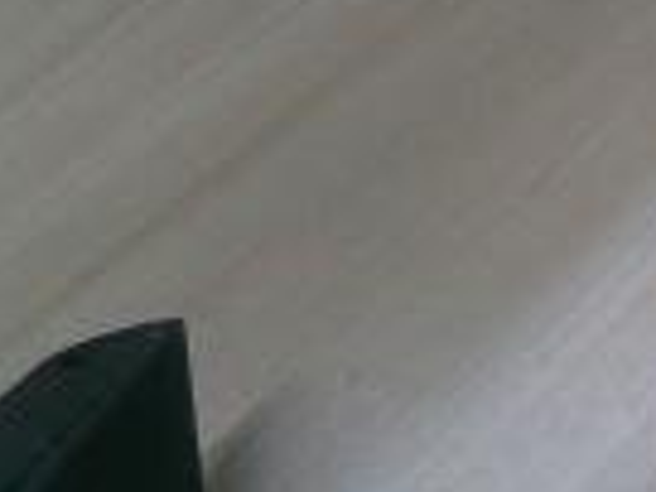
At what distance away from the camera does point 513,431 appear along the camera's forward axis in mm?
108

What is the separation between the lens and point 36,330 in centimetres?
12.3

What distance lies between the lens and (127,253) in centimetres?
12.7

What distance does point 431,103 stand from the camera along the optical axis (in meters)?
0.13

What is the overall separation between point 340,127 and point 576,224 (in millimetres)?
32

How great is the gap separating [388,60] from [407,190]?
2.1 cm

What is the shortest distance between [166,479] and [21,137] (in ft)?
0.21

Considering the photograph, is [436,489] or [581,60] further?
[581,60]

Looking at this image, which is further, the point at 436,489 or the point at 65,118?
the point at 65,118

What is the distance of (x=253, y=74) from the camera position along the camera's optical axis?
0.456 ft

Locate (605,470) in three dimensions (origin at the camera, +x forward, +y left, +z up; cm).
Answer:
(10.4, -2.9, -2.3)

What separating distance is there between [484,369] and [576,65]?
0.146 ft

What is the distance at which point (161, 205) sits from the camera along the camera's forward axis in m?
0.13

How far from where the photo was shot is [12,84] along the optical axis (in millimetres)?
143

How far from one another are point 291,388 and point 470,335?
20 mm

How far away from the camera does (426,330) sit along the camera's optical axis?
116 millimetres

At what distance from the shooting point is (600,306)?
11.4 cm

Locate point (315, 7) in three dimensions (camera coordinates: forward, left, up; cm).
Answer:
(14.4, 0.1, 3.1)

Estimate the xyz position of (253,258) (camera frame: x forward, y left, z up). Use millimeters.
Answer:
(124, 8, -2)
